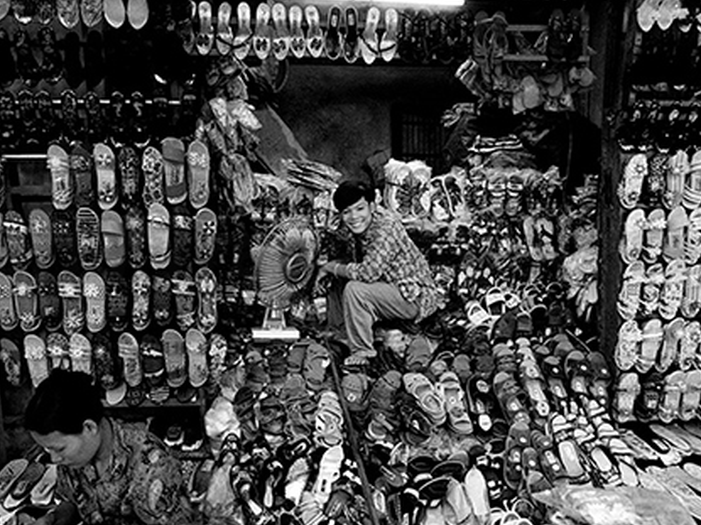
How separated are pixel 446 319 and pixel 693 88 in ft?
6.20

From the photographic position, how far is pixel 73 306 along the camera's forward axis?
3.45m

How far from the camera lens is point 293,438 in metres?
3.44

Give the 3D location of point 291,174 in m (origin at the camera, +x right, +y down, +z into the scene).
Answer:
(-0.38, -0.56, 4.22)

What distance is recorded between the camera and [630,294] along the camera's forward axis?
12.5ft

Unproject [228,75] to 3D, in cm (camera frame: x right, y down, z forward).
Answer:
(-71, -109, 383)

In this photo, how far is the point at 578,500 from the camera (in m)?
3.07

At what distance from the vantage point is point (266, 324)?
4066mm

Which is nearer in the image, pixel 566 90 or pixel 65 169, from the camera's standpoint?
pixel 65 169

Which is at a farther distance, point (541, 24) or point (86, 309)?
point (541, 24)

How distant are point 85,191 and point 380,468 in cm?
203

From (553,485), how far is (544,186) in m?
1.85

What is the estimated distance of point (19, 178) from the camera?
148 inches

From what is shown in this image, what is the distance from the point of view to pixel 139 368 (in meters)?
3.55

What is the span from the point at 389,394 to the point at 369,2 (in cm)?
231

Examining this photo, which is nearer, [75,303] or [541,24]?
[75,303]

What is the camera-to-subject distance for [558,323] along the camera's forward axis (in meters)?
4.21

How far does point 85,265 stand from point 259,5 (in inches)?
68.1

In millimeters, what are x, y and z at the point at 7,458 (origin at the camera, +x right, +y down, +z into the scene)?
(-1863, 1064, 3558)

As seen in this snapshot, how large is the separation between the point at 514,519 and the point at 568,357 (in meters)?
1.19

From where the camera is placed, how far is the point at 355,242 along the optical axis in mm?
4104
